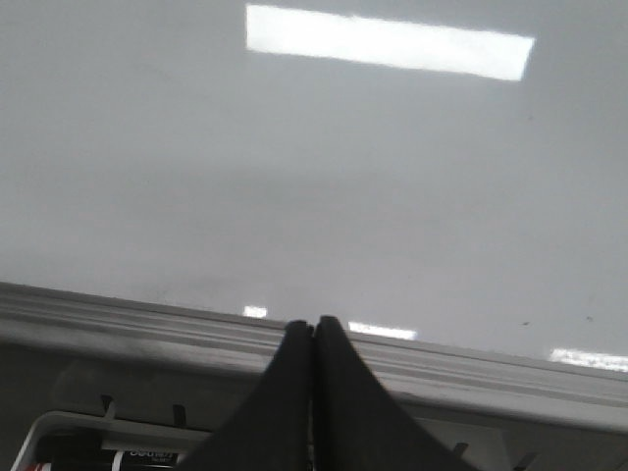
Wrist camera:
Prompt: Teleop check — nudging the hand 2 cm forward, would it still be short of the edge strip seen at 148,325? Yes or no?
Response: yes

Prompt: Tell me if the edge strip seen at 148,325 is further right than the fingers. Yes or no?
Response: no

